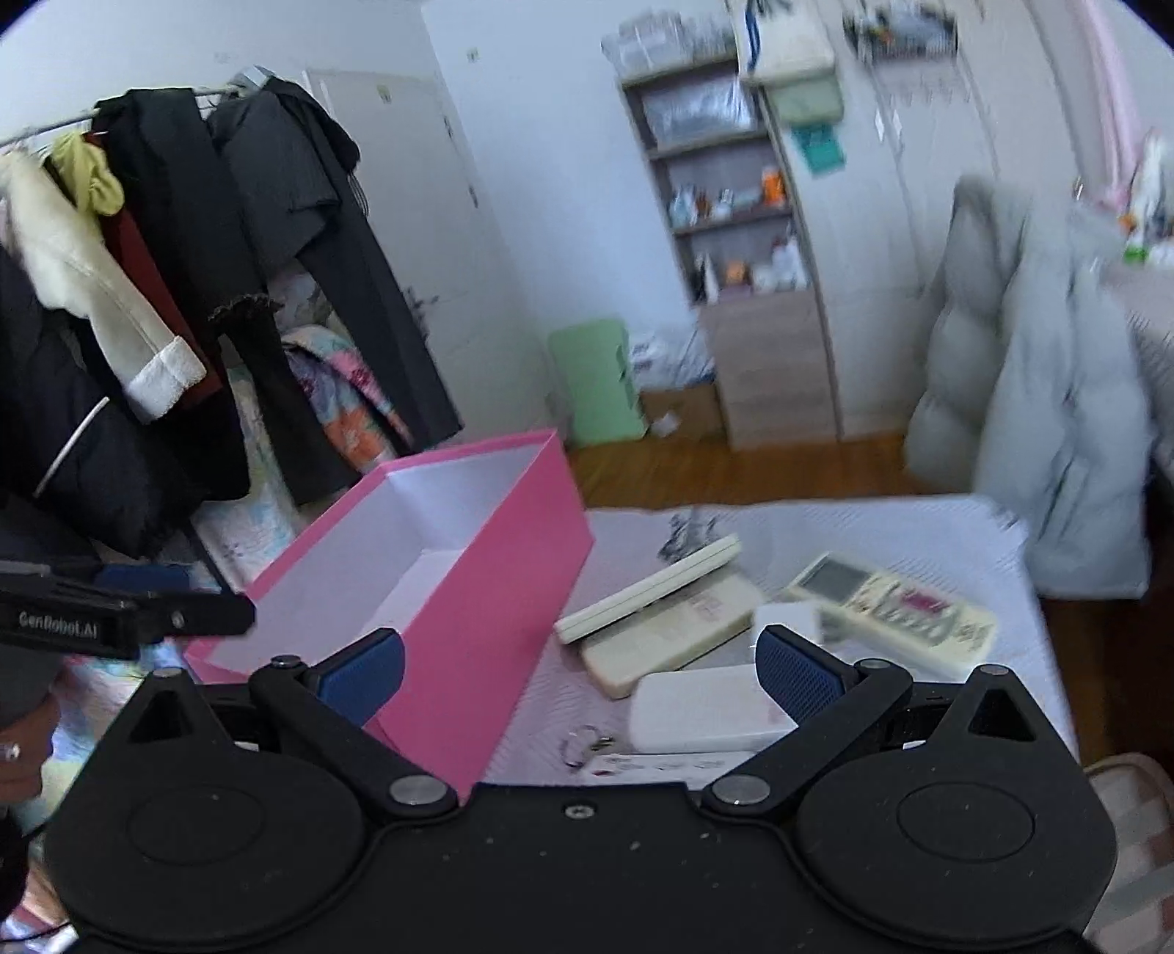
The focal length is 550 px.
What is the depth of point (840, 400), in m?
1.882
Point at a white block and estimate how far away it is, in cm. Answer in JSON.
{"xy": [705, 712], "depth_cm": 27.9}
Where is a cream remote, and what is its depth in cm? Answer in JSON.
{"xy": [672, 638], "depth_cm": 33.8}
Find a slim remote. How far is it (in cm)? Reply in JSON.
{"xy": [650, 598], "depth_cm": 35.6}
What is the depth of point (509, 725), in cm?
33.2
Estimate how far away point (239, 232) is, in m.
0.832
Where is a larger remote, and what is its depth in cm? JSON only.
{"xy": [892, 602], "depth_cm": 29.7}
